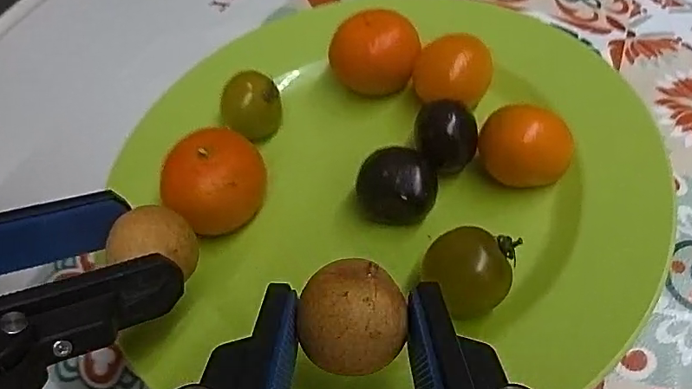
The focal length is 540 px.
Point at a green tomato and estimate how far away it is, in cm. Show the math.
Position in the image: (466, 273)
Edges: (422, 259), (511, 286)
Apparent size = √((511 − 422)² + (286 − 259)²) = 93 px
Actual size ≈ 2.8 cm
Depth = focal length × actual size / apparent size = 540 × 2.8 / 93 = 16.3 cm
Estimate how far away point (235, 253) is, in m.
0.193
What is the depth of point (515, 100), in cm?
21.8
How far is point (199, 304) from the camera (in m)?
0.174
